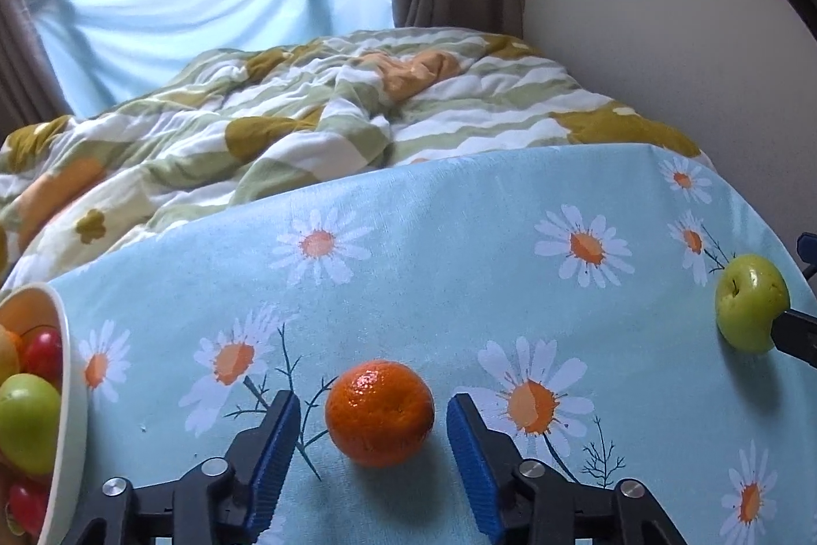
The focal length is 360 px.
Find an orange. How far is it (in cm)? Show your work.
Location: (378, 405)
Endpoints: (334, 384), (423, 440)
Size in pixels = √((423 − 334)² + (440 − 384)²) = 105 px
True size ≈ 3.5 cm
Distance = focal length × true size ÷ size in pixels = 360 × 3.5 ÷ 105 = 12.0 cm
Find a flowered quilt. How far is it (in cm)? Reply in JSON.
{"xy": [244, 126], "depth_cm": 51.9}
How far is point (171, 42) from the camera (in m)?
0.871
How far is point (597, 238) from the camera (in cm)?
17.3
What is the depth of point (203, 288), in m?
0.181
